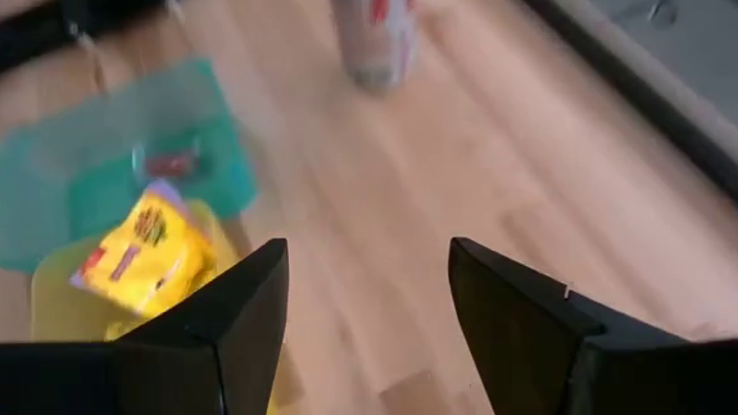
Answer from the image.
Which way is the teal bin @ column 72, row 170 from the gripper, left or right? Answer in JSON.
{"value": "left"}

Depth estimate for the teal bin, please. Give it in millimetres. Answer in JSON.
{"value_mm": 384}

